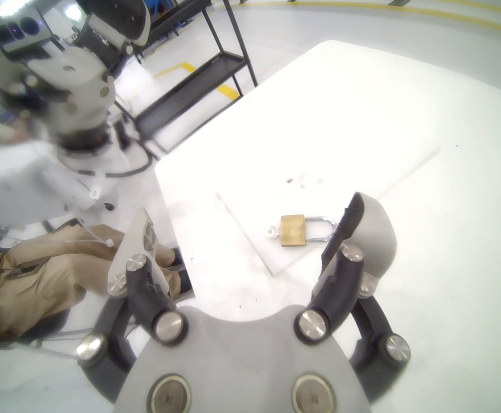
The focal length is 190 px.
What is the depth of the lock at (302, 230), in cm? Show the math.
True size ≈ 4.4 cm
Endpoints: (302, 214), (302, 245)
Size in the image = 245 − 214 = 31 px
Distance = focal length × true size ÷ size in the image = 190 × 4.4 ÷ 31 = 27.0 cm
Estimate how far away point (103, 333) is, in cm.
6.3
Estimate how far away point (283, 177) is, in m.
0.327
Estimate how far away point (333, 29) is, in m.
1.602
